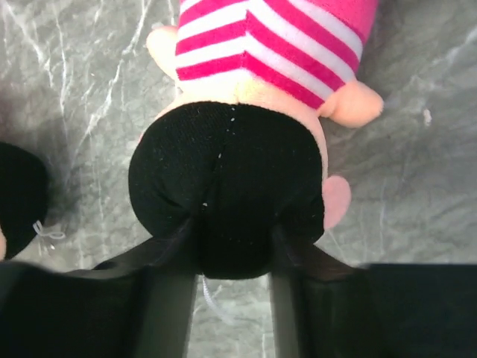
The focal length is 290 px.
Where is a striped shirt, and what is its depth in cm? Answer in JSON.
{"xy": [300, 45], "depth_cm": 11.1}
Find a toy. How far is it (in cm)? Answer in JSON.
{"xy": [232, 158], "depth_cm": 11.4}
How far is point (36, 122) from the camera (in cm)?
25.0
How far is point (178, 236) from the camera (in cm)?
10.2
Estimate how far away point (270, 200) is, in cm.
11.6
